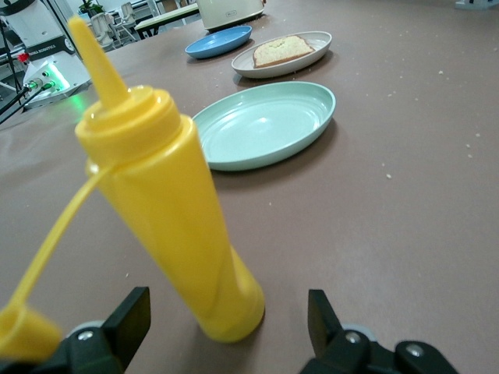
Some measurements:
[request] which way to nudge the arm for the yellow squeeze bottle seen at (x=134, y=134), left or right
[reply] Left.
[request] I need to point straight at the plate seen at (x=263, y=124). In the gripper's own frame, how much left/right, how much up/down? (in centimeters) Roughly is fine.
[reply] 3 cm right, 12 cm up.
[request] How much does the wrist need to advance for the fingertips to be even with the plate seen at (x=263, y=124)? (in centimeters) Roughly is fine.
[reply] 25 cm.
